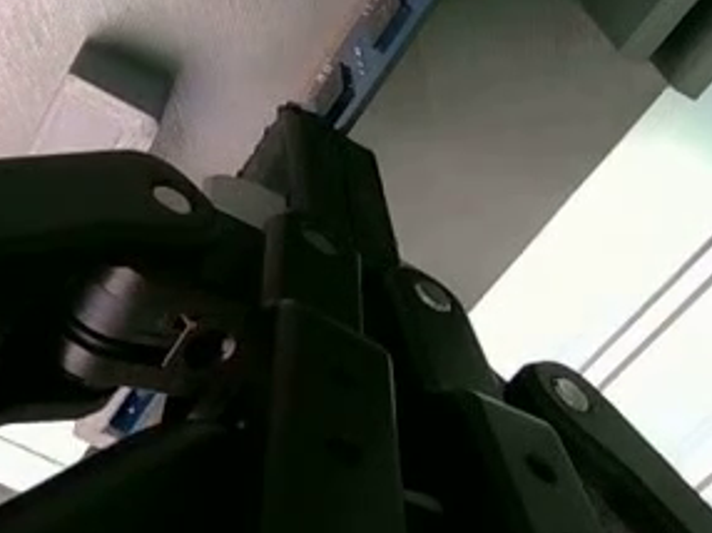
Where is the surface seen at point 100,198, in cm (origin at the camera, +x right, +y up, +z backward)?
(-2.8, 0.8, -10.7)

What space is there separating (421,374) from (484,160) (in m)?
0.077

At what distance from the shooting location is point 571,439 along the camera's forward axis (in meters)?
0.120

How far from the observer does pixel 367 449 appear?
88mm

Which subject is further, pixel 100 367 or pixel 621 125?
pixel 621 125

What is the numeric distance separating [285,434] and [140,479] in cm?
1.3

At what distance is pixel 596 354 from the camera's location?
0.215m

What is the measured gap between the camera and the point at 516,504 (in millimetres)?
91

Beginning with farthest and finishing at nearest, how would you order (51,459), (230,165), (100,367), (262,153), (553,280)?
(51,459) > (553,280) > (230,165) > (262,153) > (100,367)

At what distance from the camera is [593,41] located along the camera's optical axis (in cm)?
17.0

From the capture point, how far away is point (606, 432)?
123 mm

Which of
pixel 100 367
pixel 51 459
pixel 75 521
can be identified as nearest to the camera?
pixel 75 521

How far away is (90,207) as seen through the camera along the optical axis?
0.105m

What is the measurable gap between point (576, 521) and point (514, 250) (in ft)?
0.344

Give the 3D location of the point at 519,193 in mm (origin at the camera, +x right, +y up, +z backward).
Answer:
(30, 14, -186)

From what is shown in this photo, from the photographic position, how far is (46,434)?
0.221 m

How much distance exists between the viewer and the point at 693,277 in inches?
8.09

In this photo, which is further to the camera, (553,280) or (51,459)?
(51,459)

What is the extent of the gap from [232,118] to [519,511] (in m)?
0.103

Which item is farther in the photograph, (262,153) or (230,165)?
(230,165)

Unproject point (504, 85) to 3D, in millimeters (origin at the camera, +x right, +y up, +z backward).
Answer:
(25, 31, -174)

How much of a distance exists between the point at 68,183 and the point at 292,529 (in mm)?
51

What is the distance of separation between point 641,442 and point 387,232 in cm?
4.4
